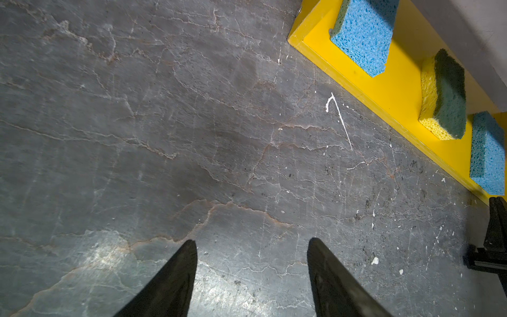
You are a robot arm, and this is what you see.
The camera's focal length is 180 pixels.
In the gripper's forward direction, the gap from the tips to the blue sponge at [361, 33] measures 6.9 inches.
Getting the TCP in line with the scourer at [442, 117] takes 10.4 inches to the right and 0.7 inches up.
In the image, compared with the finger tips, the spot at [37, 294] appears lower.
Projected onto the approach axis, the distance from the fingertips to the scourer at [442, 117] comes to 6.7 inches.
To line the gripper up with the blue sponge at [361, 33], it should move 5.1 inches to the right and 4.3 inches up.
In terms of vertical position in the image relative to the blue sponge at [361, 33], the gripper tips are further down.
